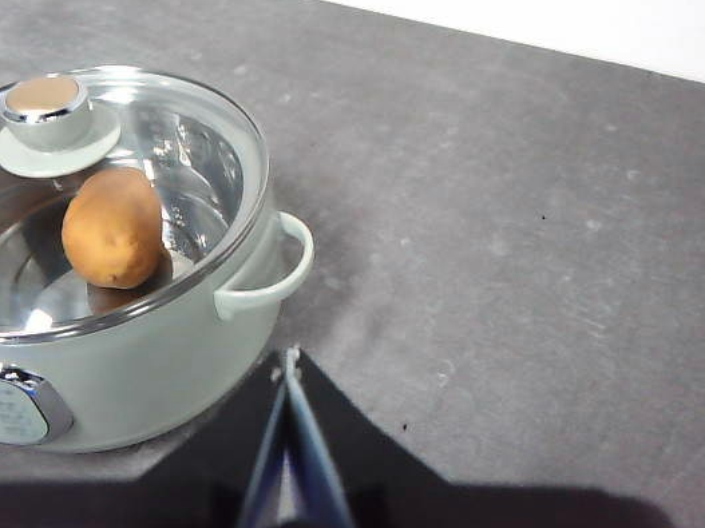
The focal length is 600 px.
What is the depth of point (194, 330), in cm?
32.7
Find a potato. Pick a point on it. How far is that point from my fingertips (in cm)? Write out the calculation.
Where the fingertips would meet: at (287, 365), depth ~ 13.4 cm
Potato: at (114, 226), depth ~ 38.3 cm
Ahead = object depth - fingertip depth = 38.3 - 13.4 = 24.9 cm
Right of the fingertips ~ -11.0 cm
Down from the fingertips ~ -4.0 cm
Distance = sqrt(ahead**2 + right**2 + down**2) = sqrt(24.9**2 + (-11.0)**2 + (-4.0)**2) = 27.5 cm
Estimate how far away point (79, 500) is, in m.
0.055
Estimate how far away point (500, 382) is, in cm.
41.1
